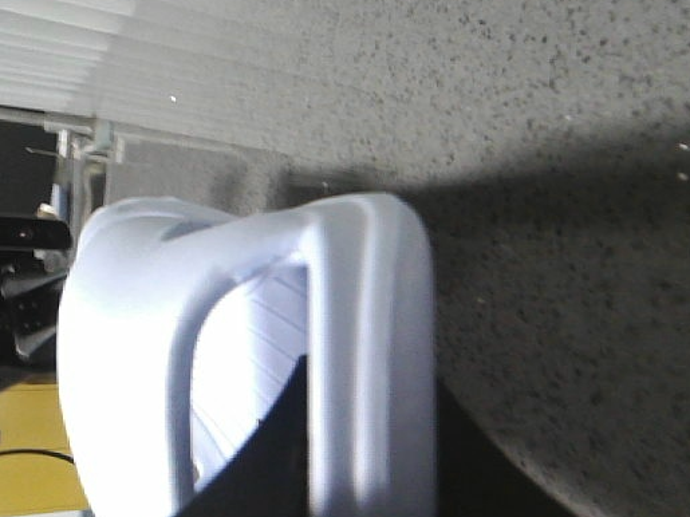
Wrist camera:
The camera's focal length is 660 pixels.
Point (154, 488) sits 129 millimetres from the camera.
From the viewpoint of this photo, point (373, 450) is 80 millimetres away.
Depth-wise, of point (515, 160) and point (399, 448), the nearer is point (399, 448).
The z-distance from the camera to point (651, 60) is 190 millimetres.
